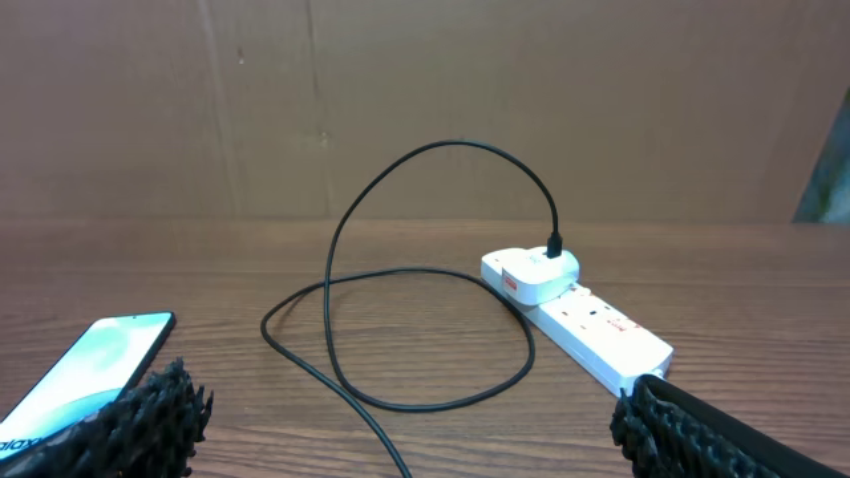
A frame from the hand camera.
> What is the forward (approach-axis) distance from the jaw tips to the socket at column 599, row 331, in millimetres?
217 millimetres.
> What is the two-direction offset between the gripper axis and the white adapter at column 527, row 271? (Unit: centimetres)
9.4 centimetres right / 11.7 centimetres down.
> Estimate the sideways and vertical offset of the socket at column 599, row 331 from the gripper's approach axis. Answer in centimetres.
14.5 centimetres right / 14.5 centimetres down.
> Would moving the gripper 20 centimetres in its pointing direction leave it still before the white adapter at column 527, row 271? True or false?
True.
